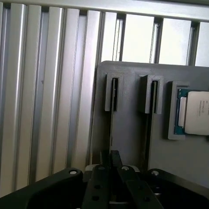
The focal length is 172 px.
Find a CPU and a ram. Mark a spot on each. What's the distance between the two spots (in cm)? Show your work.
CPU: at (202, 113), depth ≈ 16.6 cm
Ram: at (113, 95), depth ≈ 15.9 cm
Gap in the image plane ≈ 8.9 cm
Depth gap = 16.6 − 15.9 = 0.7 cm
Distance = √(gap in the image plane² + depth gap²) = √(8.9² + 0.7²) = 8.9 cm
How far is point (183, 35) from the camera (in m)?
0.180
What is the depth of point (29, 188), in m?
0.084
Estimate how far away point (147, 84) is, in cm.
15.6
